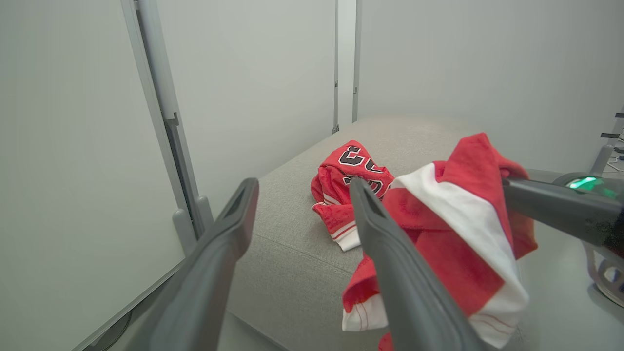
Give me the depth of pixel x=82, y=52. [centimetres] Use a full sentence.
The depth of pixel x=82, y=52 is 42.9 cm.
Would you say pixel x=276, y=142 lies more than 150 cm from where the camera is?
No.
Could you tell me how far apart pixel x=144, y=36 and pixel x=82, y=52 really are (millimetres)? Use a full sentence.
The segment joining pixel x=144, y=36 and pixel x=82, y=52 has a length of 142 mm.
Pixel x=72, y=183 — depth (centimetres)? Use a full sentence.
In camera coordinates, pixel x=72, y=183 has a depth of 45.0 cm.
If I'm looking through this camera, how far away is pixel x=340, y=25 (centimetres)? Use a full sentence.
From the viewpoint of this photo, pixel x=340, y=25 is 127.3 cm away.
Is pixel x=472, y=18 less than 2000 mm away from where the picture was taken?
Yes.
